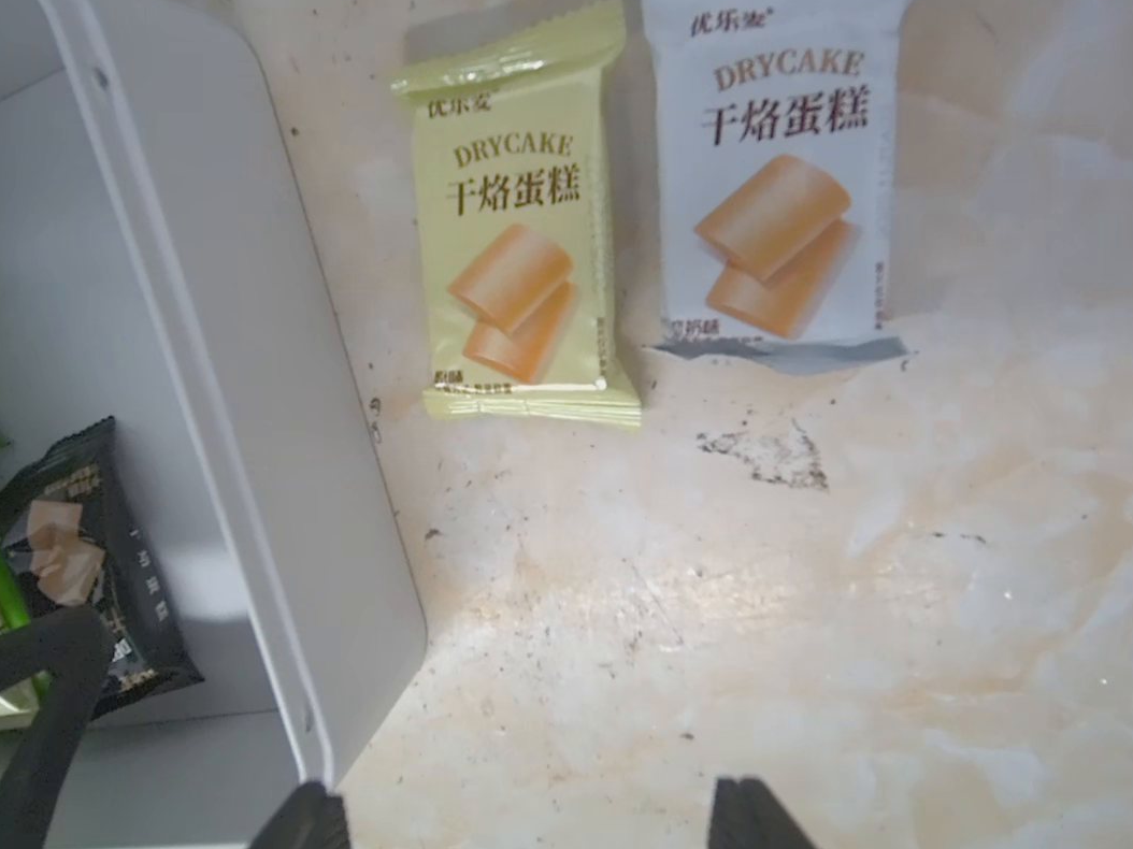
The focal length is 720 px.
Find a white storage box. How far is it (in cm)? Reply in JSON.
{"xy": [56, 116], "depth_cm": 20.1}
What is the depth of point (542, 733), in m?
0.203
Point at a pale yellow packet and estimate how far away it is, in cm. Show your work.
Location: (507, 103)
Edge pixels: (419, 221), (609, 213)
Size in the image = √((609 - 419)² + (221 - 213)²) = 190 px
Real size ≈ 4.4 cm
Distance = focal length · real size / size in the image = 720 · 4.4 / 190 = 16.7 cm
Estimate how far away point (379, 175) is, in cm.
18.2
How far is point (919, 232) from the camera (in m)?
0.151
